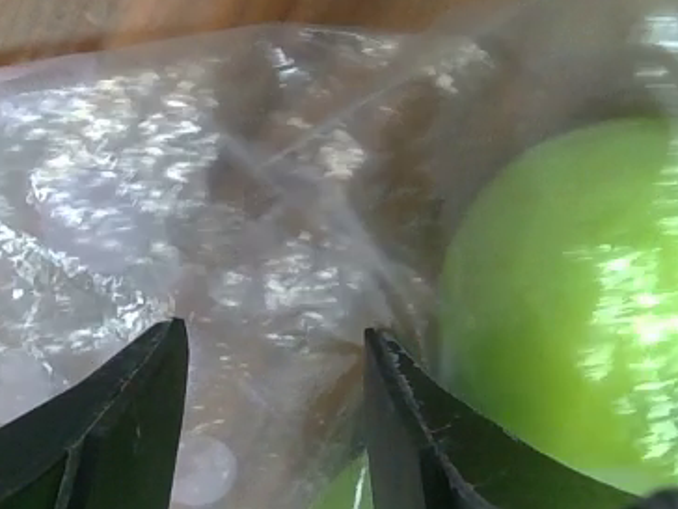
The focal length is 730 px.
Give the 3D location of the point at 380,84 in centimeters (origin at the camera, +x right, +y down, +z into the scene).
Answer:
(0.9, -3.8, 16.1)

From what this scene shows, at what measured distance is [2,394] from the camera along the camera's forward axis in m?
0.192

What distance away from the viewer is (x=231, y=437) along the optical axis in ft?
0.687

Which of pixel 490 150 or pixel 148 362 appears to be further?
pixel 490 150

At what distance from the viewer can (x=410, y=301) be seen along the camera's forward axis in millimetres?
188

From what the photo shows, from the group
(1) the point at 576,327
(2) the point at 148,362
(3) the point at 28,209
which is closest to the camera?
(2) the point at 148,362

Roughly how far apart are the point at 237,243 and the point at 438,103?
0.059m

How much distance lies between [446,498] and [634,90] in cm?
12.7

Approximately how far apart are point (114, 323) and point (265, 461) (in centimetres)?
6.3

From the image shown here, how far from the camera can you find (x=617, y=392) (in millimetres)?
146

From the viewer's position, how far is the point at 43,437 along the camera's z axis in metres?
0.087

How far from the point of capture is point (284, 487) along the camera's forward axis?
21.7 cm

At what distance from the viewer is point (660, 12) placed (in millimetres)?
161

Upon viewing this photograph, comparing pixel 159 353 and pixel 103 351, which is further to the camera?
pixel 103 351

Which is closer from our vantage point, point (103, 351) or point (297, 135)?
point (297, 135)

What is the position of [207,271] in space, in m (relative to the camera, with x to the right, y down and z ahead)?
(-0.033, 0.004, 0.181)

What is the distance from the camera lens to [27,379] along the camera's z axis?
0.625 feet

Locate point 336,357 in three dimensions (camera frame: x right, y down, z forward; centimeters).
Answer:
(-0.1, 2.7, 19.5)

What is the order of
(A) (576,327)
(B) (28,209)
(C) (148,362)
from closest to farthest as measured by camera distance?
(C) (148,362)
(A) (576,327)
(B) (28,209)

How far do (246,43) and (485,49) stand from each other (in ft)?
0.175

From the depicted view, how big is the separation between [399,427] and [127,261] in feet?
0.336

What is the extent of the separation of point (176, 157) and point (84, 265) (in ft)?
0.122

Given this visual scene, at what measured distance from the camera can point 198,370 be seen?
0.654ft
